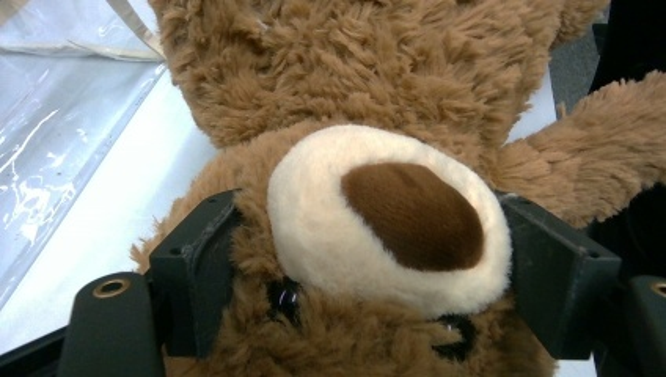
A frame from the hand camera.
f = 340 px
How much distance separates the camera from the bear?
Answer: Somewhere near 12.6 cm.
From the bear at pixel (377, 71), how far is the cream muzzle at pixel (318, 230)?
Answer: They're about 7.4 cm apart.
So how long's the cream muzzle?
Answer: Probably 6.2 cm.
What distance is the cream muzzle from the camera at?
Answer: 7.8 cm.
